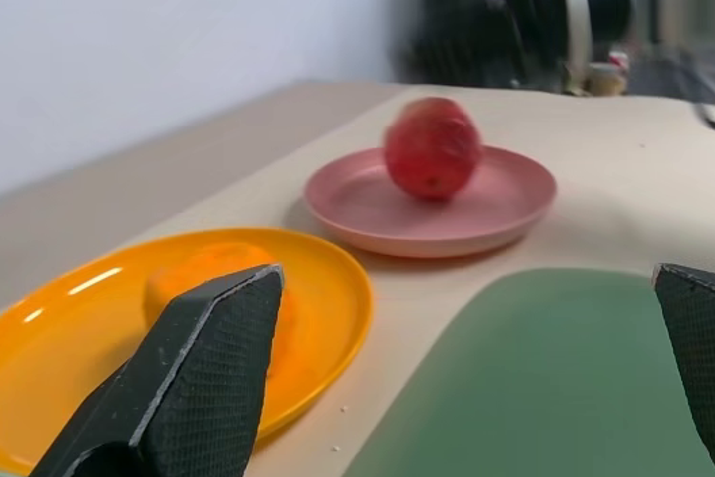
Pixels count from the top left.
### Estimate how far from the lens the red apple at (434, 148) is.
Its depth is about 37.6 centimeters.

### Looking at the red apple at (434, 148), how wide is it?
Close to 6.8 centimeters.

